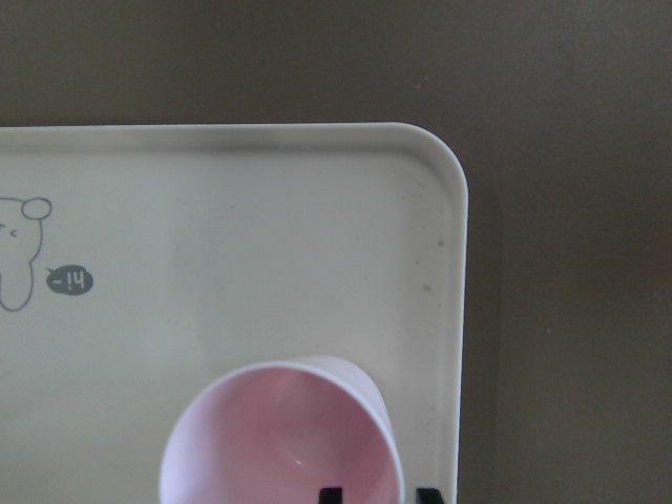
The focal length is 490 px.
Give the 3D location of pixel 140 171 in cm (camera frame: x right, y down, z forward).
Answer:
(-10.3, -4.1, 25.5)

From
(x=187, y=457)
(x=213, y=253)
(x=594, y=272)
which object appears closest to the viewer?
(x=187, y=457)

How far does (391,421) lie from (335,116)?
0.485 ft

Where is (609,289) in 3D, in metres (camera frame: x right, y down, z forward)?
(0.118, 0.017, 0.211)

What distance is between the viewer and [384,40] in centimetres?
23.4

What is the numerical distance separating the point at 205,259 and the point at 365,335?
89 mm

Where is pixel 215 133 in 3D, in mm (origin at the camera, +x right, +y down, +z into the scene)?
(-62, -59, 246)

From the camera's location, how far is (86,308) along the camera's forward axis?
10.13 inches

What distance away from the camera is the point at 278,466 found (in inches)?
8.64

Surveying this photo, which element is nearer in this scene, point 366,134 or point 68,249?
point 366,134

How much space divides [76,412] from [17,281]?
0.079 meters

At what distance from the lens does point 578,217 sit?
0.214 meters

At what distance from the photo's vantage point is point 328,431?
8.97 inches

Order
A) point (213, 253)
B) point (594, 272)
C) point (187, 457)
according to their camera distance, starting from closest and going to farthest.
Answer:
point (187, 457) → point (594, 272) → point (213, 253)

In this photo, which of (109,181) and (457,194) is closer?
(457,194)

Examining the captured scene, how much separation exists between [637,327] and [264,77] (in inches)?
8.21

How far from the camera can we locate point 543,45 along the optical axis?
220 mm

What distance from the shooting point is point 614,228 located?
0.211 meters

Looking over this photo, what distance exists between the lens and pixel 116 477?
9.83 inches

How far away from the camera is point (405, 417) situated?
223 millimetres

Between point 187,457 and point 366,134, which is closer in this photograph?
point 187,457

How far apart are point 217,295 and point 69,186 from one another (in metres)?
0.104

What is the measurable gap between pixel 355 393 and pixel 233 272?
3.33 inches
